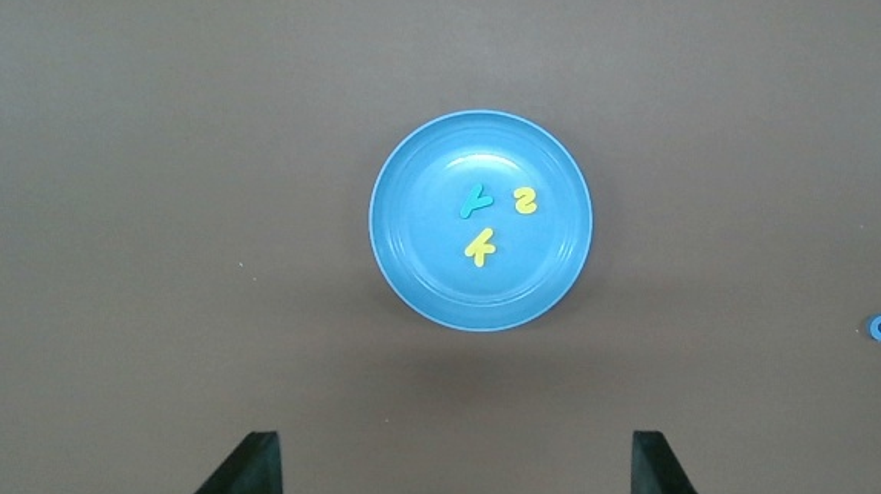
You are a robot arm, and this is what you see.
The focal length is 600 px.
Please find the distance between the blue plate at (479,214) and the gripper's fingertips.
Answer:
38.3 centimeters.
